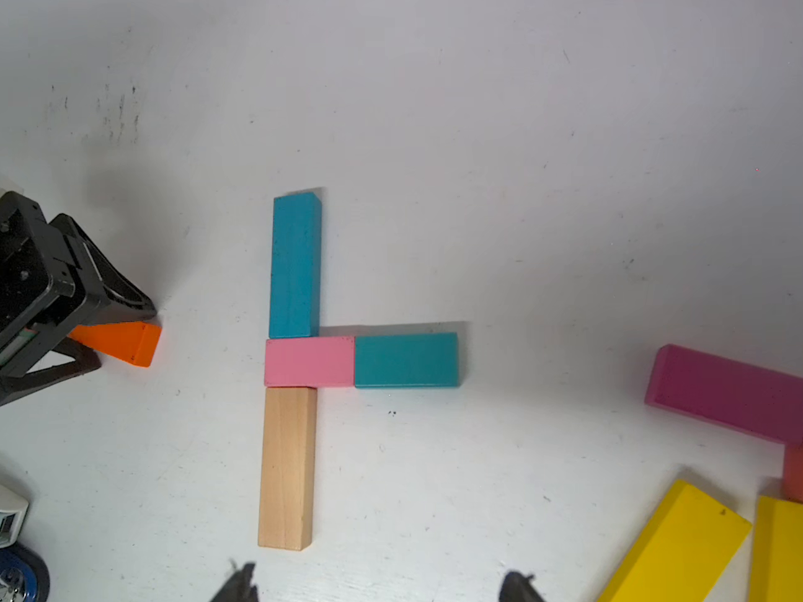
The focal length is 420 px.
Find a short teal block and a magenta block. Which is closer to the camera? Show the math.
Short teal block: pixel (407, 360), depth ≈ 23.8 cm
Magenta block: pixel (731, 393), depth ≈ 19.6 cm
Comparison: 19.6 < 23.8
Closer to the camera: magenta block
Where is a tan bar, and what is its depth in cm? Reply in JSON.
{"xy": [286, 466], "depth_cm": 24.9}
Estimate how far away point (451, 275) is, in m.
0.252
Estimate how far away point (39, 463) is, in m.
0.313
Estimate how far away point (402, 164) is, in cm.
27.0
